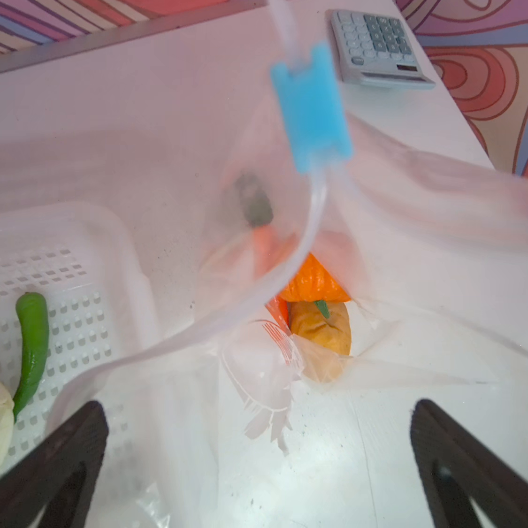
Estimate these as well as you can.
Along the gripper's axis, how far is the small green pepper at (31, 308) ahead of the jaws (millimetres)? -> 160mm
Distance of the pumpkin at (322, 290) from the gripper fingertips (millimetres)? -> 206mm
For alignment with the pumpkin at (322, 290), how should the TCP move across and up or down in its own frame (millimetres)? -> right 62mm / down 80mm
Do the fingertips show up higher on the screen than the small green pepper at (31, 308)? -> no
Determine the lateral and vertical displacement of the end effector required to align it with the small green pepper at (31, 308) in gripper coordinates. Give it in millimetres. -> left 194mm / down 82mm
